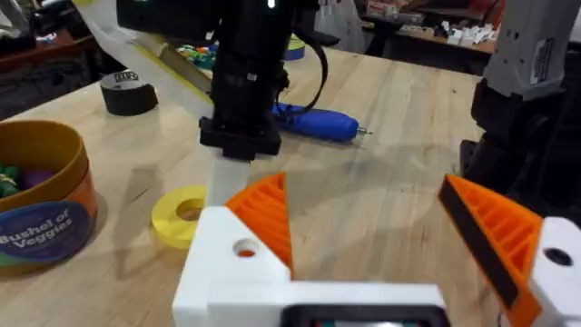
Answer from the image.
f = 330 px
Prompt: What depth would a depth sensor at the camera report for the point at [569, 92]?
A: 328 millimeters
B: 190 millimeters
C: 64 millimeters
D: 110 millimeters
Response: A

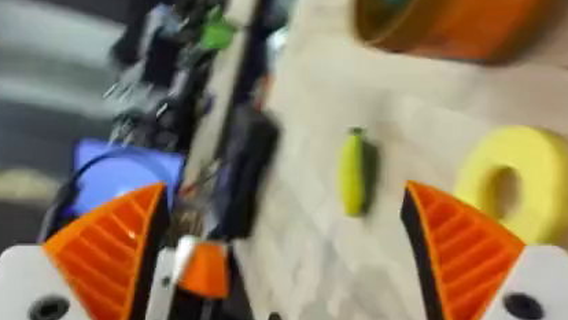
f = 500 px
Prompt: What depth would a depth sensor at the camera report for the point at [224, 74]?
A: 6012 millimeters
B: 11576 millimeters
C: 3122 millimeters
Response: C

